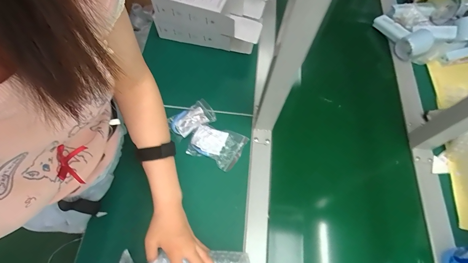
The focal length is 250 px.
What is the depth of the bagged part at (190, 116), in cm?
56.3
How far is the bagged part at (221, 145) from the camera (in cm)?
53.9
